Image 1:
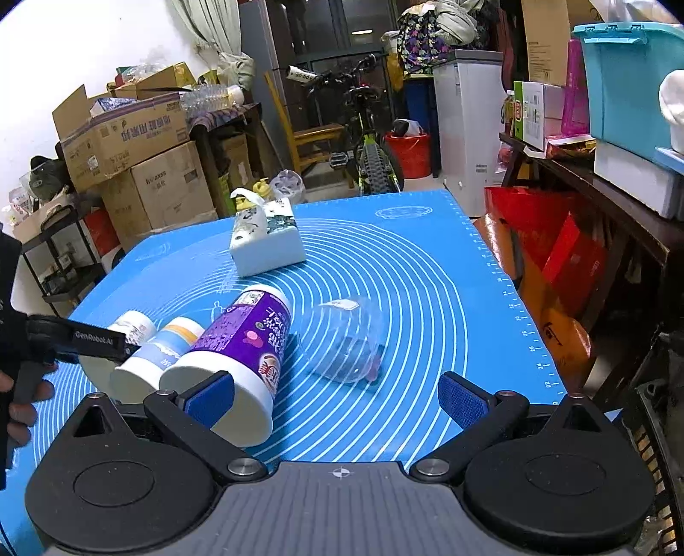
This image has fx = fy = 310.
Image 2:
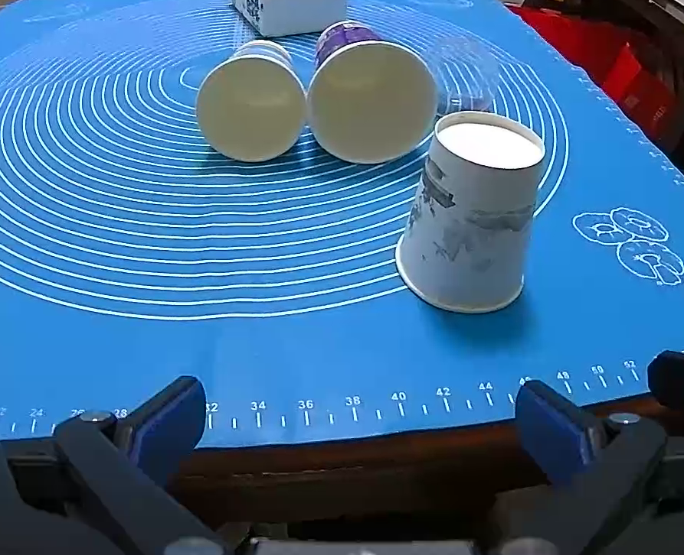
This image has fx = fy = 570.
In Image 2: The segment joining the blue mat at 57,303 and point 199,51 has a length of 32.8 centimeters.
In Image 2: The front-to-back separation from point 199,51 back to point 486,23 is 10.4 centimeters.
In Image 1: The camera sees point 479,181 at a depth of 131.8 centimeters.
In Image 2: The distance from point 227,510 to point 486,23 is 58.9 centimeters.
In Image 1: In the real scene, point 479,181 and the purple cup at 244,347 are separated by 145.0 centimeters, point to point.
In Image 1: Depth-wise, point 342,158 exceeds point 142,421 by 113.8 centimeters.
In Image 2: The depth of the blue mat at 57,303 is 26.2 centimeters.
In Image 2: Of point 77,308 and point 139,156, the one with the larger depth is point 139,156.
